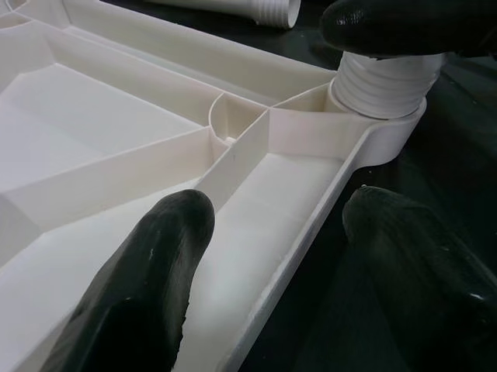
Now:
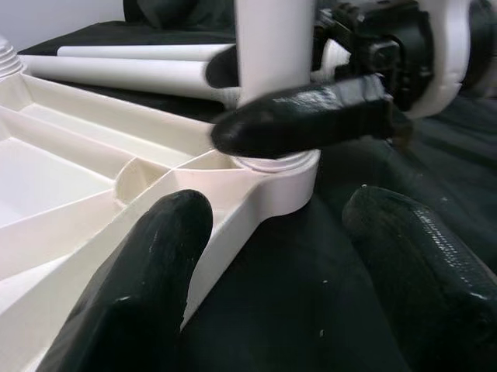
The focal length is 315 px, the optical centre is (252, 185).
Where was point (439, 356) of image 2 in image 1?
on the gripper
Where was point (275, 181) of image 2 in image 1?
moved
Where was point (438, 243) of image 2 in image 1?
on the gripper
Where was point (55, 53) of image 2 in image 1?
out of view
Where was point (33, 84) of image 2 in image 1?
out of view
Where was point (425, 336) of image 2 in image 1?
on the gripper
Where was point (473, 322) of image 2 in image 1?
on the gripper
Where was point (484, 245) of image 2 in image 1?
out of view
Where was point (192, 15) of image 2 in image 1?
out of view
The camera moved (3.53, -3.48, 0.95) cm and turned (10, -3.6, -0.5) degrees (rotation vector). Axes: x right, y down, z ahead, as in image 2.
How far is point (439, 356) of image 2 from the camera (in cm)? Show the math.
Same point in image 1: it moves with the camera, so can't triangulate
Depth by eye ≈ 6.1 cm
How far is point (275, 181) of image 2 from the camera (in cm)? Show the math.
Same point in image 1: it moved, so can't triangulate
Depth by eye ≈ 17.2 cm
